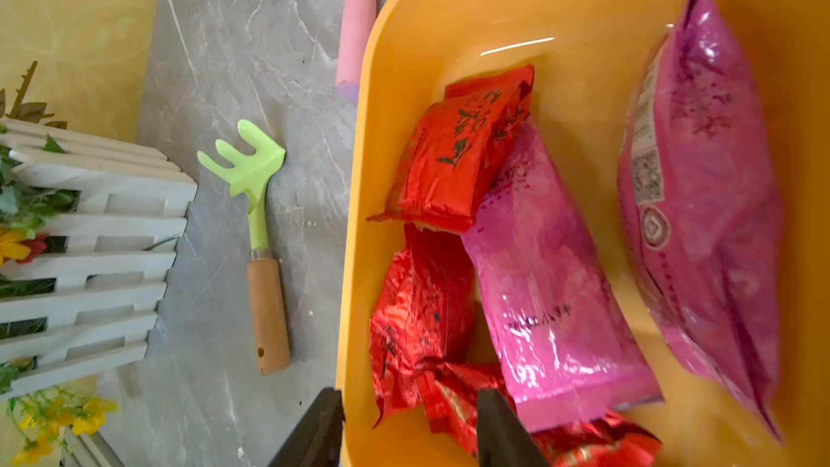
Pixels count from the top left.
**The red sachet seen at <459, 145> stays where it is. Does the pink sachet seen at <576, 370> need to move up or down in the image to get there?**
up

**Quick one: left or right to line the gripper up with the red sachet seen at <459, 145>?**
right

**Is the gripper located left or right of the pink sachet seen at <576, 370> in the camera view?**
left

